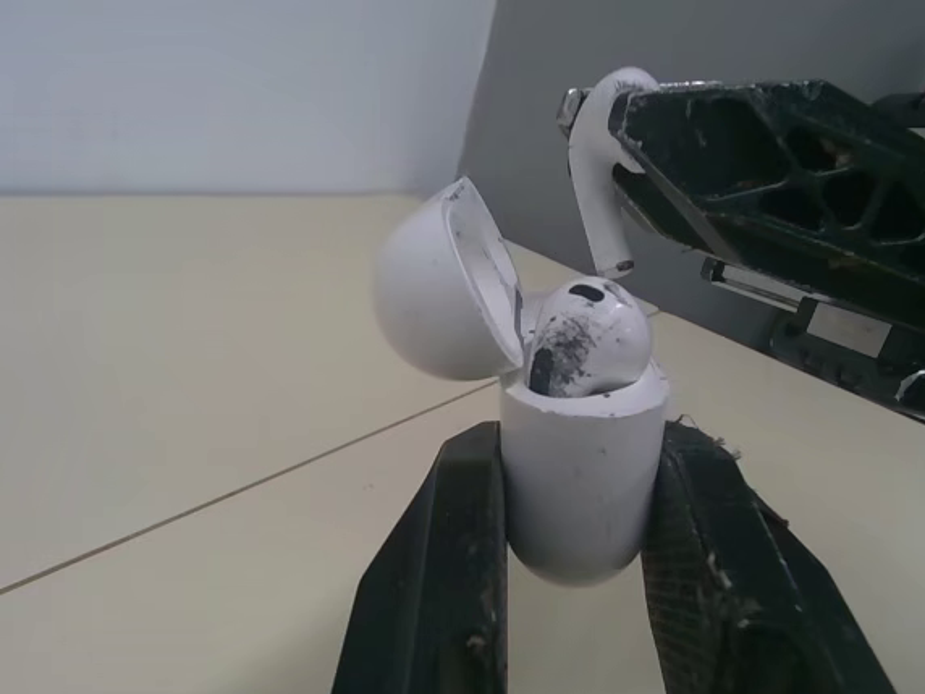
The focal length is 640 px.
- If this photo is mirrored horizontally, which side of the rounded lid will the earbud seen at (591, 340) be on, left or right?
- left
- If sunlight bounced off a mirror at the rounded lid and landed on the earbud seen at (591, 340), which way in the frame would the reflected light travel, right or left?
- right
